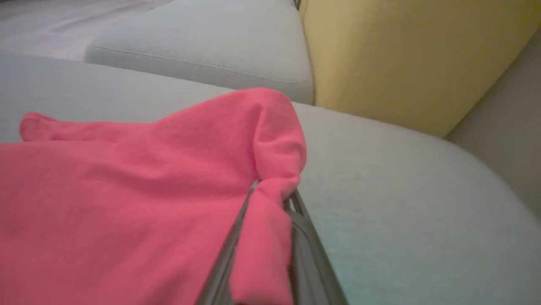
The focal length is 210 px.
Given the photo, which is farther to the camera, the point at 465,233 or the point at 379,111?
the point at 379,111

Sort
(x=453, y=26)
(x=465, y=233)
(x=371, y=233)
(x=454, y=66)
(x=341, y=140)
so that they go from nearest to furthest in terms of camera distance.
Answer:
(x=371, y=233), (x=465, y=233), (x=341, y=140), (x=453, y=26), (x=454, y=66)

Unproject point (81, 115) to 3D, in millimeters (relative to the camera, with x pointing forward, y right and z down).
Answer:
(204, -192, -55)

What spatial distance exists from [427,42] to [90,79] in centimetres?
51.6

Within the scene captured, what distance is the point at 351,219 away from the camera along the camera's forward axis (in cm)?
17.7

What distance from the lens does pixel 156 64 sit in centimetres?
44.9

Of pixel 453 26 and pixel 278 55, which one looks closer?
pixel 453 26

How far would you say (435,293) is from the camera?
0.484 ft

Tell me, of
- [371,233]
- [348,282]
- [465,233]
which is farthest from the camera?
[465,233]

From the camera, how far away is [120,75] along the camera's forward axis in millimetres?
285

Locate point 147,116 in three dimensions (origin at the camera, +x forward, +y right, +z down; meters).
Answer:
(0.220, -0.131, -0.056)

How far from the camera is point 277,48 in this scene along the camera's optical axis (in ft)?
1.81

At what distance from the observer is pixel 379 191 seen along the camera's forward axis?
207mm

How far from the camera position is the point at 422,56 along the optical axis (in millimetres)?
355

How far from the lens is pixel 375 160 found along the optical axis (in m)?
0.24

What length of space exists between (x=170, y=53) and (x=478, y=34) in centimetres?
57.9

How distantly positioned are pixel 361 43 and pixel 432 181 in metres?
0.28

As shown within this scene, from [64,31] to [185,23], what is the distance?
4.724 feet

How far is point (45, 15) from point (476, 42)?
8.221 feet

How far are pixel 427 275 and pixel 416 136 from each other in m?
0.24

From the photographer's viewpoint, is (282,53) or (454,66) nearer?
(454,66)

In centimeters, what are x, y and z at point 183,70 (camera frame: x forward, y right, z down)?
(45.4, -19.1, -21.8)

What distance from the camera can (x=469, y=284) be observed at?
0.16 meters
